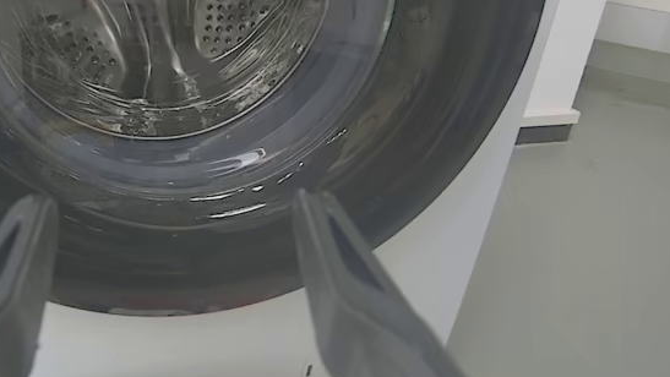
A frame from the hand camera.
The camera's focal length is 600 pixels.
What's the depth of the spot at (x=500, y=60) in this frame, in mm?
~467 millimetres
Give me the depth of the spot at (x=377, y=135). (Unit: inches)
~18.9 inches
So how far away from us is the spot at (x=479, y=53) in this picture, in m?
~0.461 metres
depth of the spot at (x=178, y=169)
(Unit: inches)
~19.5 inches
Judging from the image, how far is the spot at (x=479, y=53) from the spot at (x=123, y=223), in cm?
~29.5 centimetres
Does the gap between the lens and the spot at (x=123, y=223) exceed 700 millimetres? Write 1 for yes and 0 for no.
0
